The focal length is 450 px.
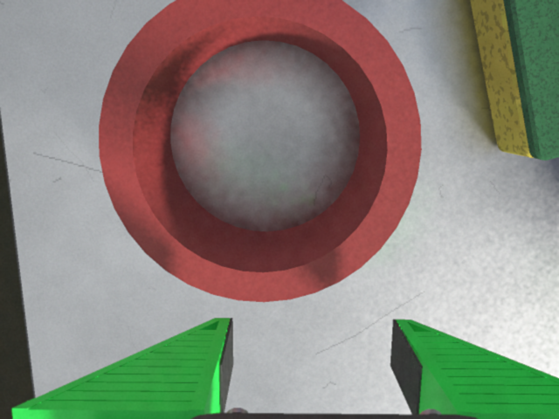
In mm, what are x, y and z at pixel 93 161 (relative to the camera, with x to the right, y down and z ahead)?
(-75, -19, 184)

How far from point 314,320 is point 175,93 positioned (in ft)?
0.365

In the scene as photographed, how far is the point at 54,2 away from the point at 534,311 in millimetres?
233

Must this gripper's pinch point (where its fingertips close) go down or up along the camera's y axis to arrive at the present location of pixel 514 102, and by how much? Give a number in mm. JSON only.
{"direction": "up", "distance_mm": 76}

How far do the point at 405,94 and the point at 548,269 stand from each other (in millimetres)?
117

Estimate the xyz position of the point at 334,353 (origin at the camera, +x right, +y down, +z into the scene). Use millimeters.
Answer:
(24, 65, 203)

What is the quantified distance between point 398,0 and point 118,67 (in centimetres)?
10.7

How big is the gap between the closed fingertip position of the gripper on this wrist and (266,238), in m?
0.057

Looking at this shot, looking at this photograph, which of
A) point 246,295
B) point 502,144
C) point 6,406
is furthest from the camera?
point 6,406

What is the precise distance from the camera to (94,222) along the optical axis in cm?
19.0

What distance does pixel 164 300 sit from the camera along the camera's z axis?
198 mm

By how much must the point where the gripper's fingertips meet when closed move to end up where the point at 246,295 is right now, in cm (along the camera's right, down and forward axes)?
(-2.0, -1.1, 1.4)

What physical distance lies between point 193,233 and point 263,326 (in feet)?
0.215

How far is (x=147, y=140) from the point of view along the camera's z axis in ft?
0.490

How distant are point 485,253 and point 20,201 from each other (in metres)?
0.196

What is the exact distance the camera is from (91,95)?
178mm

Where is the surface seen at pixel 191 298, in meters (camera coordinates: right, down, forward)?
(-0.038, 0.039, 0.197)

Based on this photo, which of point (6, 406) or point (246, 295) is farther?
point (6, 406)

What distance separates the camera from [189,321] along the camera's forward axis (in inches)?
7.87

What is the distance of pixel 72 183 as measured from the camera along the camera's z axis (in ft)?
0.611

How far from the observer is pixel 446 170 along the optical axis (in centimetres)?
18.5

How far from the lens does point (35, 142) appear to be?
0.182 meters

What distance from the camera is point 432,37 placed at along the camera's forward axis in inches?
6.83

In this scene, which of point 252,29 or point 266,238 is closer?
point 252,29

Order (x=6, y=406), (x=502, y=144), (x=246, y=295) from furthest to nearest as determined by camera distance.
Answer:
(x=6, y=406)
(x=502, y=144)
(x=246, y=295)

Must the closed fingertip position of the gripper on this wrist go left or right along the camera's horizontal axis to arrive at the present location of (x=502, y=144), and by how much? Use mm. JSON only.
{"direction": "right", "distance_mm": 77}

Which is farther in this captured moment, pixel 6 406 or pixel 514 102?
pixel 6 406
